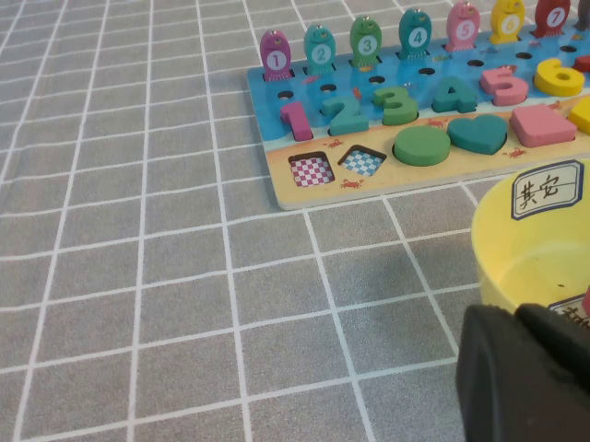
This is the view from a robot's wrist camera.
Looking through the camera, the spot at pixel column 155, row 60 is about 511 millimetres away.
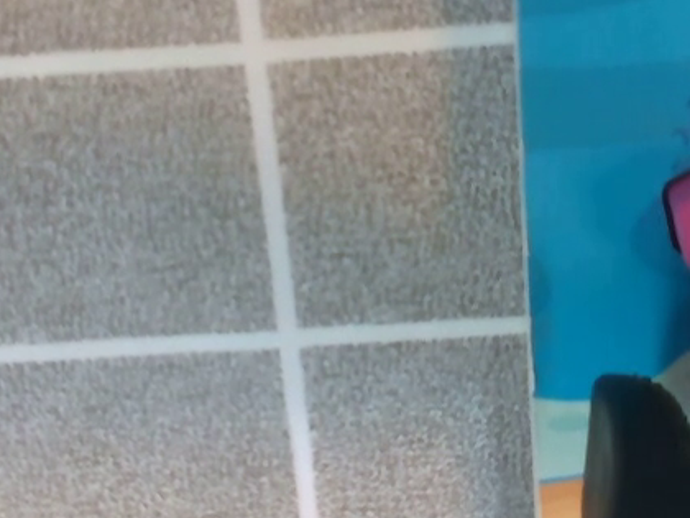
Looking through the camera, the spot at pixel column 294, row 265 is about 133 millimetres away.
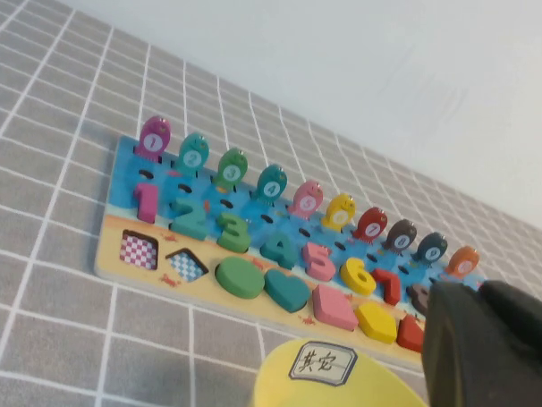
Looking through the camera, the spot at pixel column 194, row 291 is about 350 millimetres away.
